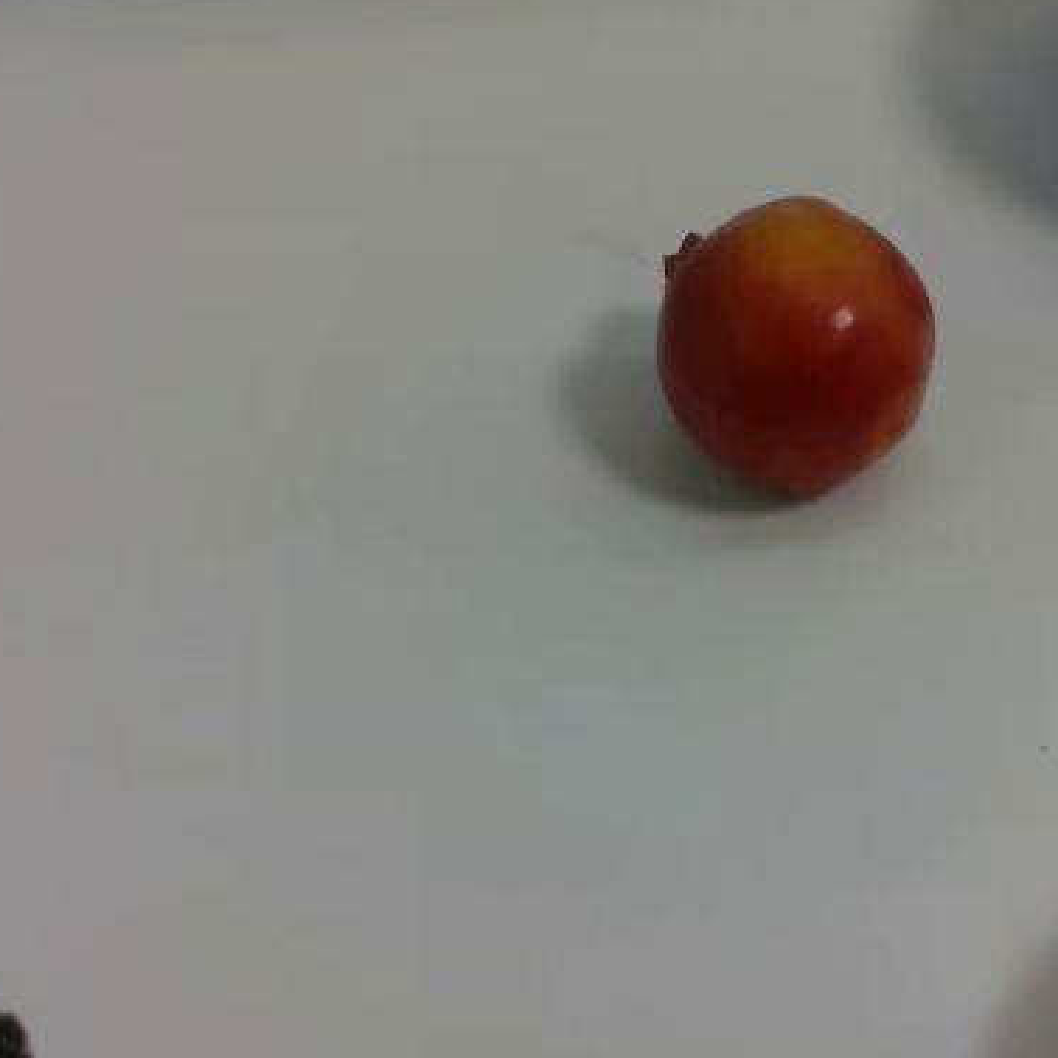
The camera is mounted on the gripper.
Suppose a camera move to centre the red apple at (x=798, y=315) is too small. Which side of centre will the red apple at (x=798, y=315) still be on, right or left?
A: left B: right
Answer:
B
Suppose a robot drags the red apple at (x=798, y=315) a little to the left. Relative to the image, is that away from the centre or toward the centre?
A: away from the centre B: toward the centre
Answer:
B
